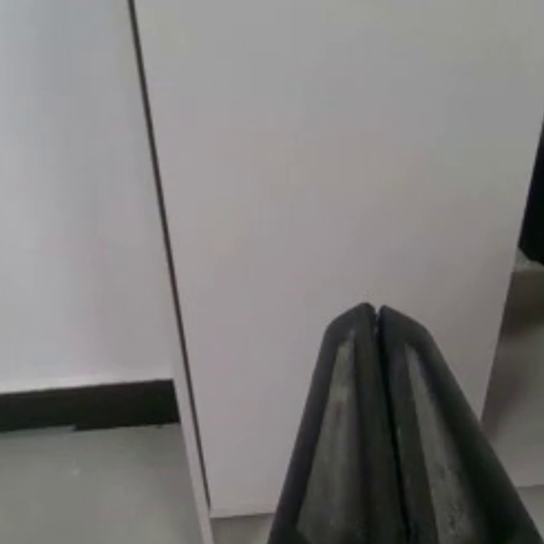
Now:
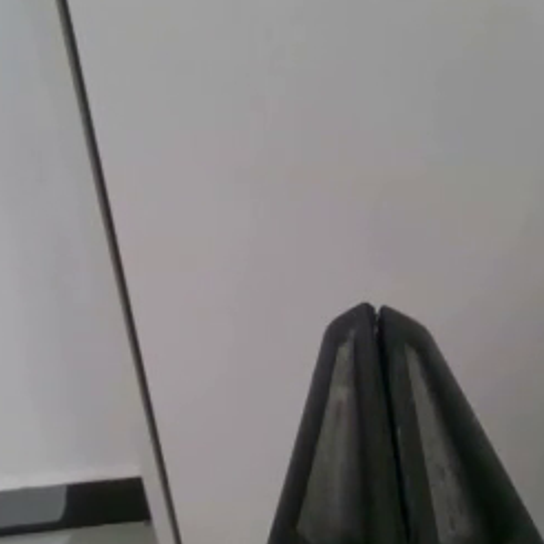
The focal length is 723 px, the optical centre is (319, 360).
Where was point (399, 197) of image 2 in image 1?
[347, 81]
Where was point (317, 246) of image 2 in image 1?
[286, 122]
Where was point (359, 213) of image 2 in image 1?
[318, 94]
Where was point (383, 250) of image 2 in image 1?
[338, 127]
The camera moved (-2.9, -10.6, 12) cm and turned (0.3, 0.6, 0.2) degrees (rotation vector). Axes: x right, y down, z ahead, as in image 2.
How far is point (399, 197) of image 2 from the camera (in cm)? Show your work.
In image 1: (347, 81)
Lens distortion: small
Corrected for the turn = (347, 81) rotated by (-0.3, -0.6, -0.2) degrees = (338, 85)
Shift in y = 85 - 197 = -112 px
Pixels from centre = 85 - 360 = -275 px
Depth = (focal length × move down - pixels from centre × move ahead) / shift = (723 × (-10.6) - (-275) × 12) / (-112) = (-7663.8 - (-3300)) / (-112) = -4363.8 / (-112) = 39.0 cm
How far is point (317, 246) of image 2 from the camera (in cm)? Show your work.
In image 1: (286, 122)
Lens distortion: small
Corrected for the turn = (286, 122) rotated by (-0.3, -0.6, -0.2) degrees = (278, 126)
Shift in y = 126 - 246 = -120 px
Pixels from centre = 126 - 360 = -234 px
Depth = (focal length × move down - pixels from centre × move ahead) / shift = (723 × (-10.6) - (-234) × 12) / (-120) = (-7663.8 - (-2808)) / (-120) = -4855.8 / (-120) = 40.5 cm
